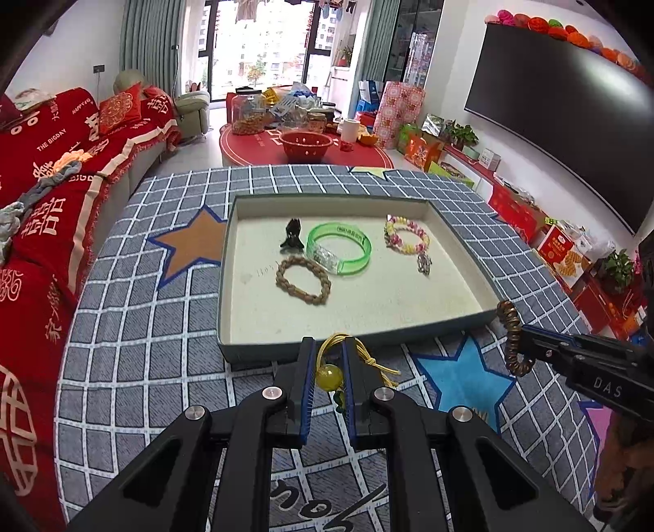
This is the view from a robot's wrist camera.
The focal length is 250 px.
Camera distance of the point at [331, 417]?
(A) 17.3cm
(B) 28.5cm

(A)

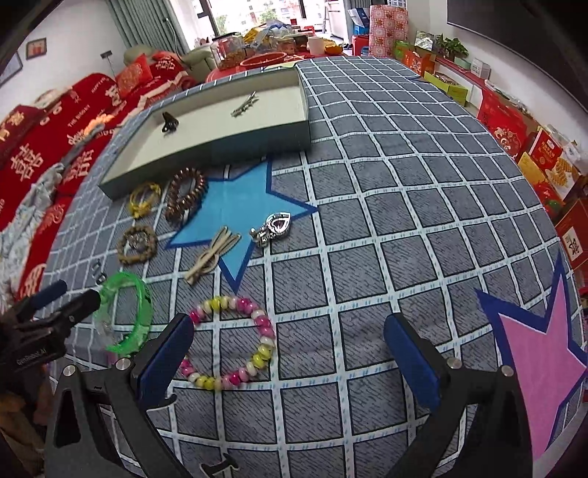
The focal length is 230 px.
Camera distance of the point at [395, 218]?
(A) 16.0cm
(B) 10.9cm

(A)

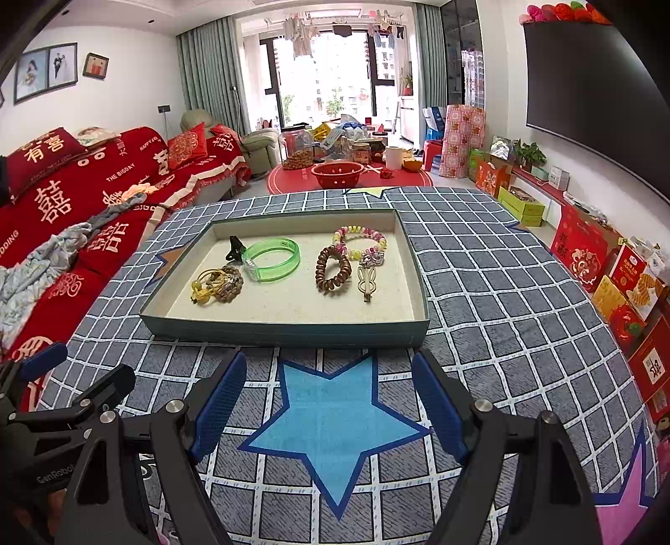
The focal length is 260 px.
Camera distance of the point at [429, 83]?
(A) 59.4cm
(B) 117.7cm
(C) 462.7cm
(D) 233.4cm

(D)

